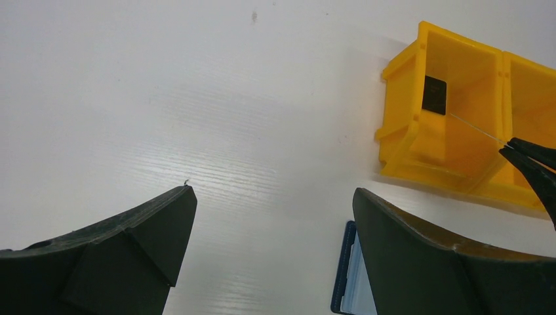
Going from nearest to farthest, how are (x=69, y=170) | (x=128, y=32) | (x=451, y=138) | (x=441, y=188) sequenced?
(x=69, y=170) < (x=128, y=32) < (x=441, y=188) < (x=451, y=138)

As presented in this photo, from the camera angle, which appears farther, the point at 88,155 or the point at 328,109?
the point at 328,109

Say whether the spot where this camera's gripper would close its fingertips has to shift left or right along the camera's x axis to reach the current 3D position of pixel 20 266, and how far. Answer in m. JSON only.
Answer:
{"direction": "left", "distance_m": 0.044}

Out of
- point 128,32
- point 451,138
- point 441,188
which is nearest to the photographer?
point 128,32

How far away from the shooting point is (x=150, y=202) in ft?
0.375

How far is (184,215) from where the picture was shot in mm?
133

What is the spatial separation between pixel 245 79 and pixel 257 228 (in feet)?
0.577

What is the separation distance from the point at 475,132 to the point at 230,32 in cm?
33.0

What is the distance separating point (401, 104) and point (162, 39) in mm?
288

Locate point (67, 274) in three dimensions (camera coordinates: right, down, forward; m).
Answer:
(-0.048, 0.025, 0.063)

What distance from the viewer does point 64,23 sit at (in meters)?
0.305

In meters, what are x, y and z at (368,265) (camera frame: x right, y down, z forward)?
(0.037, 0.045, 0.122)

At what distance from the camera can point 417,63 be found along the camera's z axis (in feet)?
1.037

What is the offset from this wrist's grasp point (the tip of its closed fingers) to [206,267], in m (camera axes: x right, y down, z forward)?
(-0.073, 0.094, 0.144)

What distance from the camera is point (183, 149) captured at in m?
0.310

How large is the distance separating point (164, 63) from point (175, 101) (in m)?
0.047

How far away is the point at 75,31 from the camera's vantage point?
0.306 metres

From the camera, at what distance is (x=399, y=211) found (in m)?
0.106

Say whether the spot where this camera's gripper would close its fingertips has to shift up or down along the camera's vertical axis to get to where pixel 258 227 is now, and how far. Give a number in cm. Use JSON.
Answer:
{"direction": "down", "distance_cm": 5.7}

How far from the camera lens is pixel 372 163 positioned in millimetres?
364

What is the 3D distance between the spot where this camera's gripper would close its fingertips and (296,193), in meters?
0.185

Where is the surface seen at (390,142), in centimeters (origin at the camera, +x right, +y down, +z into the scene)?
(13.0, -2.2, 34.1)

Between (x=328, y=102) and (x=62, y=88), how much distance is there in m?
0.297

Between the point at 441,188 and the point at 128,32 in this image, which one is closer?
the point at 128,32

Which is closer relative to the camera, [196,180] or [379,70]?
[196,180]

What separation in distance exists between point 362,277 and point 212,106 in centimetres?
26.0

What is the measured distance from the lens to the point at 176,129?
12.30 inches
